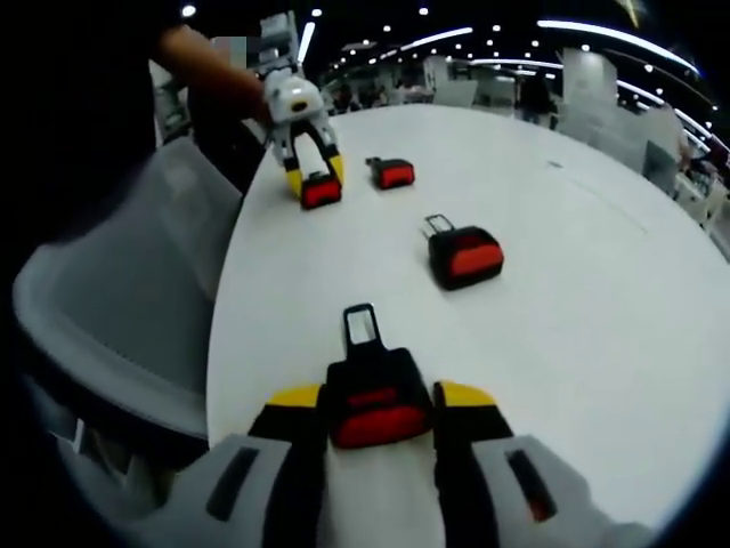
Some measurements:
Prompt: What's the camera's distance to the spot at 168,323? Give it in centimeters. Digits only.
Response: 14.7

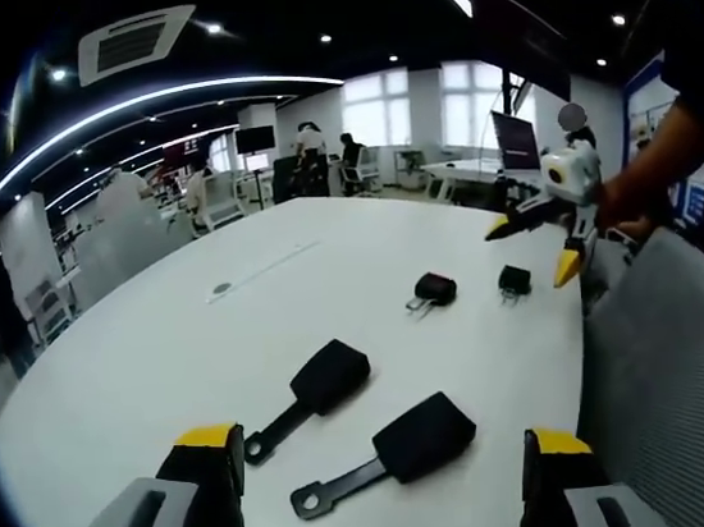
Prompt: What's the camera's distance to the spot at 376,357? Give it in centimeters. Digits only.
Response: 29.1

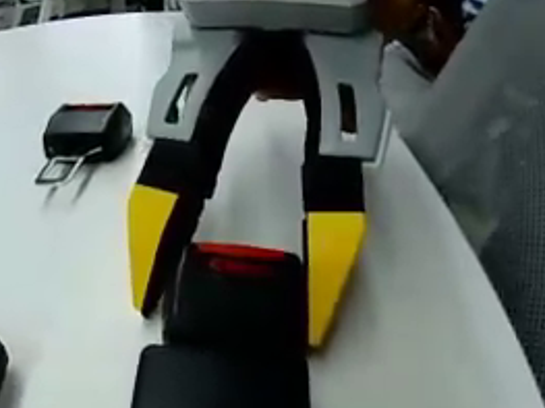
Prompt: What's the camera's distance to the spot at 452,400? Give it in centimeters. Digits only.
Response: 14.9

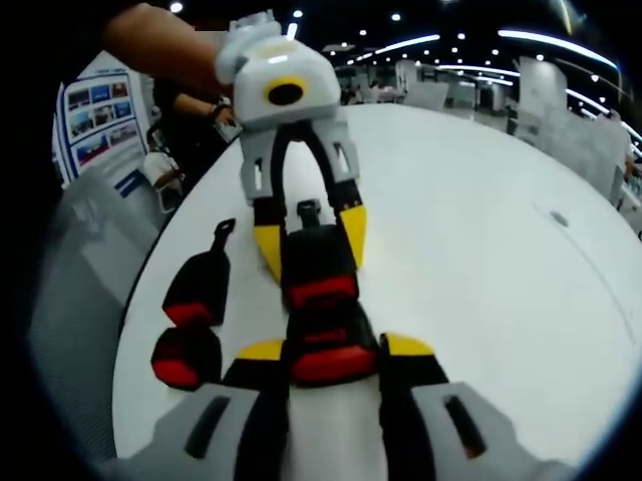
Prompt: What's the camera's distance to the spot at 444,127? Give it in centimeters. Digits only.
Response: 57.8

